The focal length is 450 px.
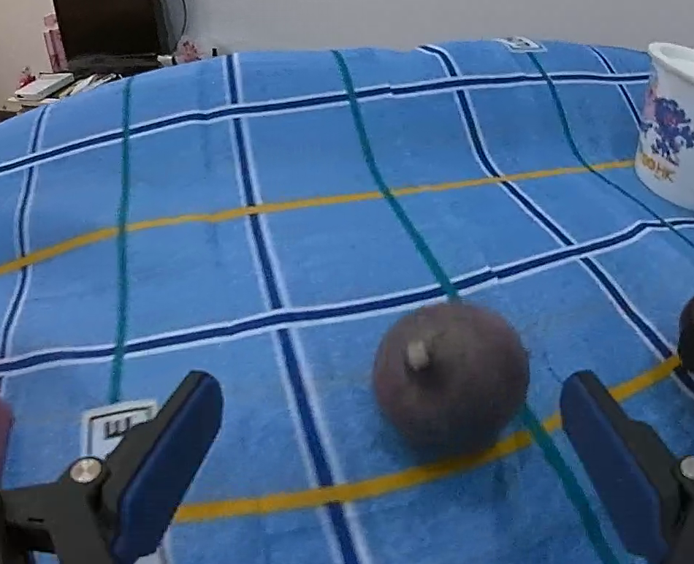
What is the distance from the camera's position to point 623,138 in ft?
0.957

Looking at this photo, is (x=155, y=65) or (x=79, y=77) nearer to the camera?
(x=155, y=65)

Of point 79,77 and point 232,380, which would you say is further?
point 79,77

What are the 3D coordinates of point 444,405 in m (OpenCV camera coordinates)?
(0.028, 0.036, 0.124)

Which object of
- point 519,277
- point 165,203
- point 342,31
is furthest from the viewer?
point 342,31

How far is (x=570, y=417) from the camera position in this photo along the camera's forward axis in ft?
0.332

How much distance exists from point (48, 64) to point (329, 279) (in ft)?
9.110

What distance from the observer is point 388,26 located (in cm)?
115.5

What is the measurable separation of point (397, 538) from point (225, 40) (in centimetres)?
167.7

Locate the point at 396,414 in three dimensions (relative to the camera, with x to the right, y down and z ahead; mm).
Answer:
(15, 41, 134)

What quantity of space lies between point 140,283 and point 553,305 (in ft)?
0.662

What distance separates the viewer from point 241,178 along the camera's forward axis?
0.842 feet

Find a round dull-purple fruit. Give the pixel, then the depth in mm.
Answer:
(450, 383), 123 mm

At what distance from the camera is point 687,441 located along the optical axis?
13.0cm

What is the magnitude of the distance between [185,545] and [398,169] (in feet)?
0.764

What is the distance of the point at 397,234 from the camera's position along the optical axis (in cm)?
23.0

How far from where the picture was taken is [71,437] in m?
0.154

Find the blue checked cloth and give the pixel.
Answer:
(329, 163)

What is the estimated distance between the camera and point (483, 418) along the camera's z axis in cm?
12.5
